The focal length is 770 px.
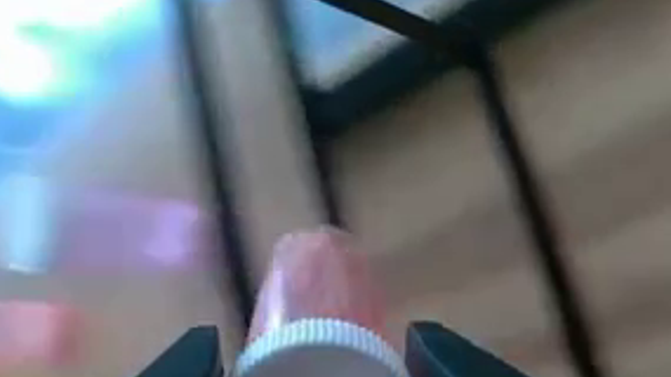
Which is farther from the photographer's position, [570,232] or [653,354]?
[570,232]

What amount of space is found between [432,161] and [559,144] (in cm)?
6.2

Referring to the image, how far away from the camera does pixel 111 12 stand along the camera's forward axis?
2.066 metres

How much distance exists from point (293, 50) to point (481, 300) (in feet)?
0.547

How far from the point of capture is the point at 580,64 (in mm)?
334

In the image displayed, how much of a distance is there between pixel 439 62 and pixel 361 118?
5.3cm

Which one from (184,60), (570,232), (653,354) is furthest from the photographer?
(570,232)

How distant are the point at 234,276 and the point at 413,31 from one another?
0.175 meters

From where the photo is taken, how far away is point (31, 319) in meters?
0.304

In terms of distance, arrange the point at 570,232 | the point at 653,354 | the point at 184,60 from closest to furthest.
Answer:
the point at 184,60 → the point at 653,354 → the point at 570,232

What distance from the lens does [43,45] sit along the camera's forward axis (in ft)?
7.567

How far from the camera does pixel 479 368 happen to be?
3.58 inches

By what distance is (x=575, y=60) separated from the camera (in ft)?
1.103

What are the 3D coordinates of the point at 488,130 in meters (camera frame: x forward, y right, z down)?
(0.358, 0.068, -0.026)

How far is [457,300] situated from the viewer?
355 millimetres

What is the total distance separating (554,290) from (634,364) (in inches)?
1.65

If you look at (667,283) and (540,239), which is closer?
(667,283)

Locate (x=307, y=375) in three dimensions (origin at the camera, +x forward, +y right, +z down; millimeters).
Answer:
(92, -4, 23)

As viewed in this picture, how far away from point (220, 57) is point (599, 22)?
0.555ft

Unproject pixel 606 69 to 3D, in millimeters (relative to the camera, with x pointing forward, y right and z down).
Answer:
(327, 109, -48)

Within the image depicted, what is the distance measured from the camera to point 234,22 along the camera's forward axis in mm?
247

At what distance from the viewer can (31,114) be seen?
7.575 ft

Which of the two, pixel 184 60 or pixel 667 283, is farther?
pixel 667 283
